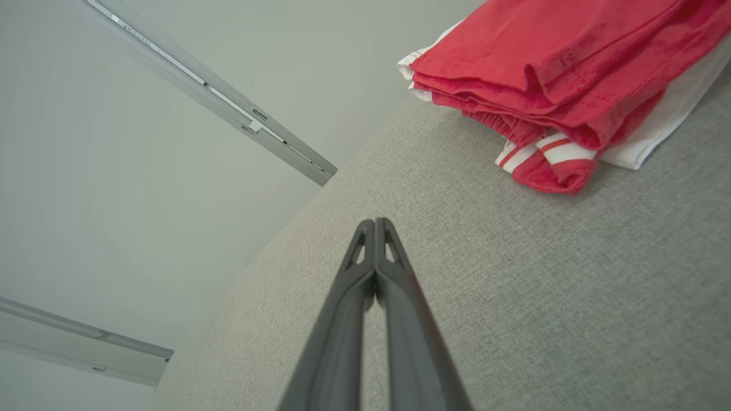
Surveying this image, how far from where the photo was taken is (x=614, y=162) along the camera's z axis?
148 mm

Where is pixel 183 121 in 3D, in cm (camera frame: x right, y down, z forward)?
(-43.1, -19.8, 66.0)

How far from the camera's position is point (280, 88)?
664 mm

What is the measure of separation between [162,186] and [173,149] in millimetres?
118

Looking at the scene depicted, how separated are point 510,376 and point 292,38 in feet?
2.268

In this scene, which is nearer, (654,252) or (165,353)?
(654,252)

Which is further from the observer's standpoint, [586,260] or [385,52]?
[385,52]

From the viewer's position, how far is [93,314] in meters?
0.931

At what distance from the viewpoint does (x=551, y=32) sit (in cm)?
15.0

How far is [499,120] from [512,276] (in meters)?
0.100

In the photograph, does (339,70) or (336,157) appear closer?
(339,70)

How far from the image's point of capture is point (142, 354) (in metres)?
1.048

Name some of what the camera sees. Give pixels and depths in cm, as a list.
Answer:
- worktop (542, 285): 14.7 cm
- garment (542, 63): 13.2 cm

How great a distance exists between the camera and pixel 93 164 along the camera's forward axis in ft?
2.208

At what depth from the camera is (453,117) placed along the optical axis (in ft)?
0.922

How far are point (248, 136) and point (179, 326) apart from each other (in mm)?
815

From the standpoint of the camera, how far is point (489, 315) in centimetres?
15.8

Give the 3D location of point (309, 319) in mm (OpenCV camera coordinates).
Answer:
(-53, 109, 268)
